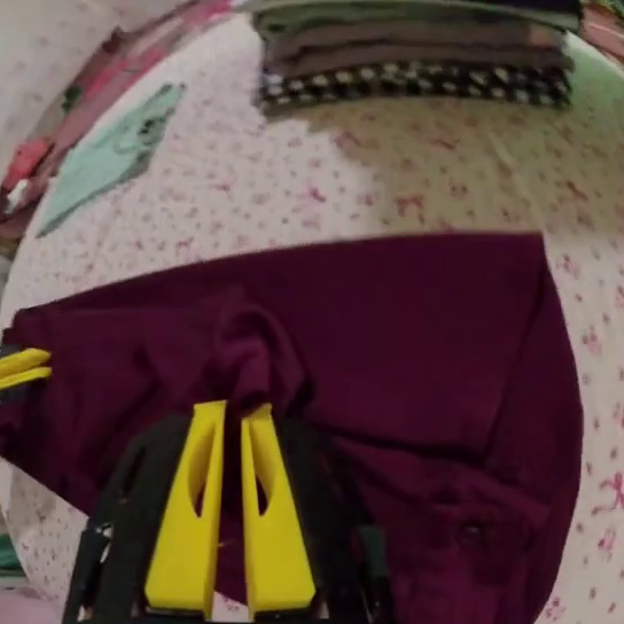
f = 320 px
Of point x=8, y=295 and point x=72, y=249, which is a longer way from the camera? point x=8, y=295
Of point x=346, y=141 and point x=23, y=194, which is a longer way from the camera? point x=23, y=194
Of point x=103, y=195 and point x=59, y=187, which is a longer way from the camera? point x=59, y=187
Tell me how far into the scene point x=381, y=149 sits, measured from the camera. 27.6 centimeters
